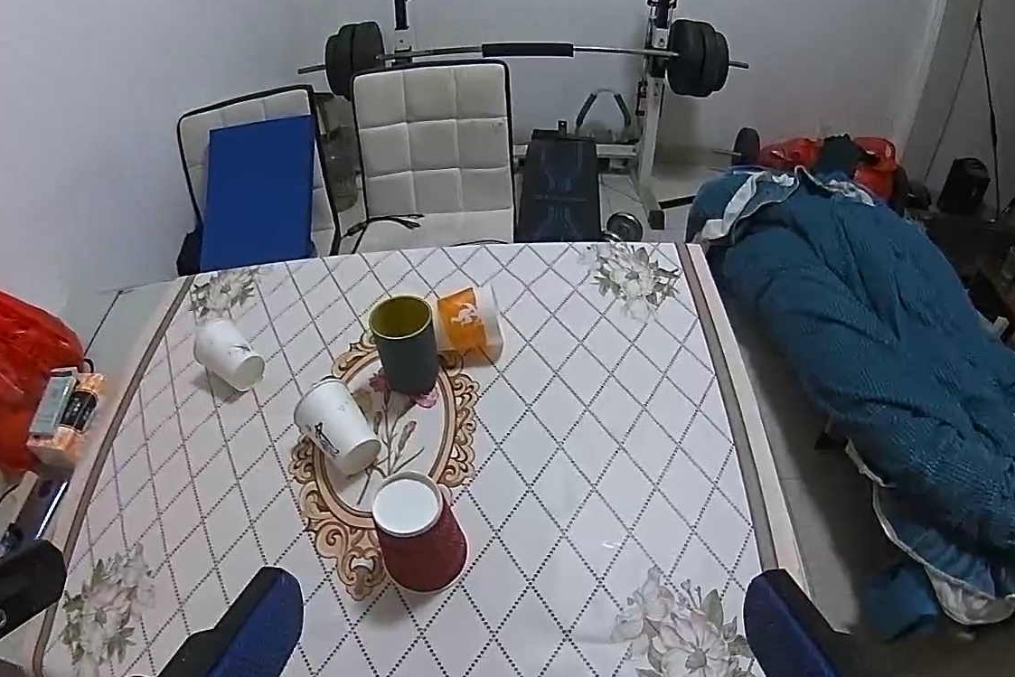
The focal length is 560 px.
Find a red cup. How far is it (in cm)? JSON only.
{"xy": [422, 542], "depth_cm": 44.5}
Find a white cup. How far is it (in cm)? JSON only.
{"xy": [326, 411], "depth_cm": 56.4}
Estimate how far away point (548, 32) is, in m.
1.90
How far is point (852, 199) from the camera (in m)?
1.56
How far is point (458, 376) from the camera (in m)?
0.67
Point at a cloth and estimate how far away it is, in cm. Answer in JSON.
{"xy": [969, 452], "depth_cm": 86.2}
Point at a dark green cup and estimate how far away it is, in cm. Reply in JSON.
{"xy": [401, 322], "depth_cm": 61.8}
